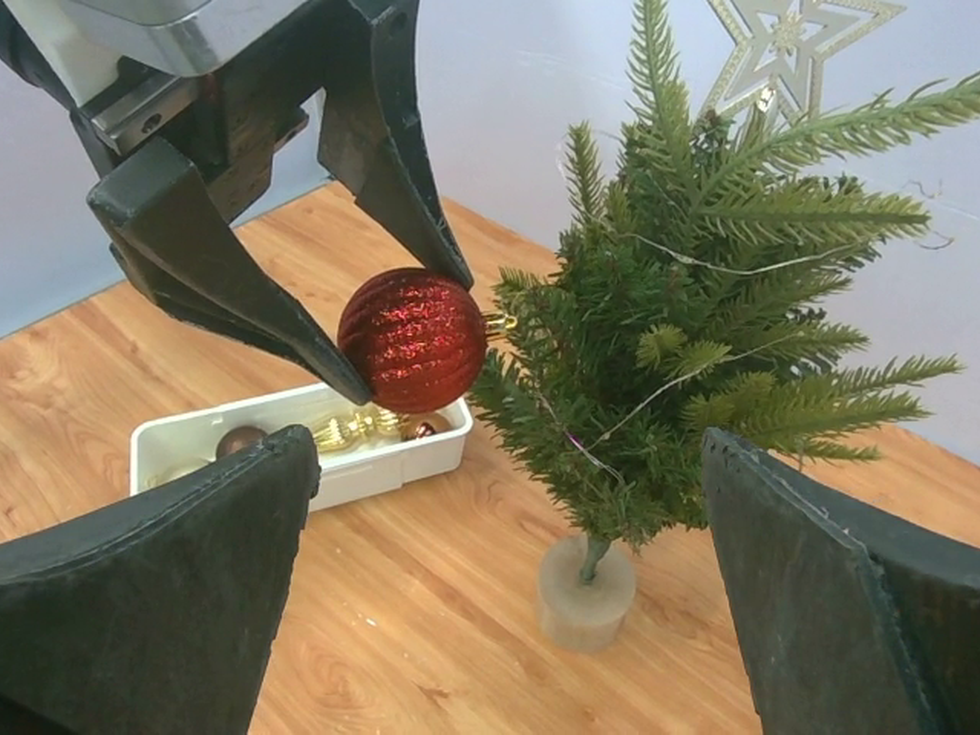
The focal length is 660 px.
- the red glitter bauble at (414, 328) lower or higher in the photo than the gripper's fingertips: higher
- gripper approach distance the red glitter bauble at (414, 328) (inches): 3.1
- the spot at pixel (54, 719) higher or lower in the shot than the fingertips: lower
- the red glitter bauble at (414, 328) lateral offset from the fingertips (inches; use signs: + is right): -1.5
